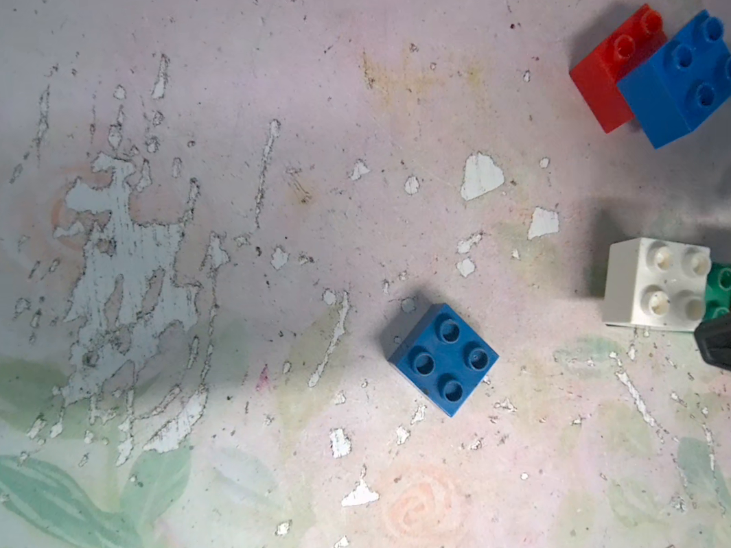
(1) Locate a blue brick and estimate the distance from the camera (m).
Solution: x=442, y=357, 0.185 metres
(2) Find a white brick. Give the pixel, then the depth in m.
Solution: x=656, y=284, 0.185 metres
